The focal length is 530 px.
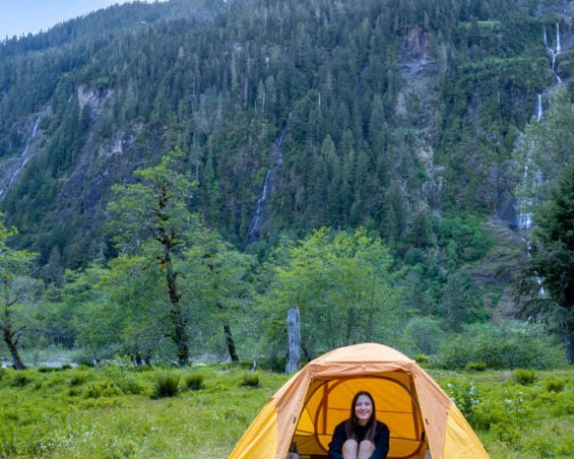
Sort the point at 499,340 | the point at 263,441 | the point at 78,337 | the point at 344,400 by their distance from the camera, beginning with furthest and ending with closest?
the point at 78,337 → the point at 499,340 → the point at 344,400 → the point at 263,441

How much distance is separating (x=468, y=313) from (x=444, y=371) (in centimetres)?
3731

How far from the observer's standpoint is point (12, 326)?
106ft

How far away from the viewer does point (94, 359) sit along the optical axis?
129 ft

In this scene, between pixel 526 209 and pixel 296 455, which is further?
pixel 526 209

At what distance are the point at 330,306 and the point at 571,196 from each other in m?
10.8

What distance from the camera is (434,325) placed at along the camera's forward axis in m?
40.7

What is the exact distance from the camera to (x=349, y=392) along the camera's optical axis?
8104 mm

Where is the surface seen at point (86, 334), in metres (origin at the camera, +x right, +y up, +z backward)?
(-10.68, -5.86, -30.03)

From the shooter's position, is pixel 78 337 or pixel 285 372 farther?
pixel 78 337

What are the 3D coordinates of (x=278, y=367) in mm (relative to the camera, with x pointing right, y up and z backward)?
(-313, -5914, -22413)

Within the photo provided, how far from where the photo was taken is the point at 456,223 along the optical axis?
7686 centimetres

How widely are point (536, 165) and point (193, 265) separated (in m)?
21.9

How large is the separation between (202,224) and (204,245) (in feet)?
3.11

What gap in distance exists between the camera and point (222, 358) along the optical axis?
38.0 metres

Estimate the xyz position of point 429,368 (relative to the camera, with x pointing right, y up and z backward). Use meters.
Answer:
(5.49, -5.37, -19.65)

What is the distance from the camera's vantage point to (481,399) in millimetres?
10277

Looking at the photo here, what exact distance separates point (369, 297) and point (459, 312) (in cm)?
2952

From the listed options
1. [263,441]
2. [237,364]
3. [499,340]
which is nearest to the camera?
[263,441]

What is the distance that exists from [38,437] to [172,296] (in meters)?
14.5

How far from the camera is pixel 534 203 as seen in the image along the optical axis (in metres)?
28.9

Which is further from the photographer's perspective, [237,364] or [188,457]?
[237,364]

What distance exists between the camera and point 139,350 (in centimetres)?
2521
